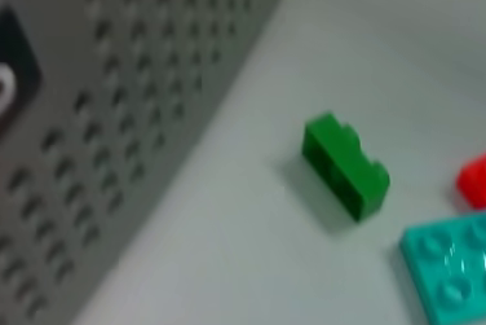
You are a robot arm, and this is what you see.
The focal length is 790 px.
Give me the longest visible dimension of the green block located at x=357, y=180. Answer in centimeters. 3.4cm
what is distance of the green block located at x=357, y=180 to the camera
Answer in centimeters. 23.8cm
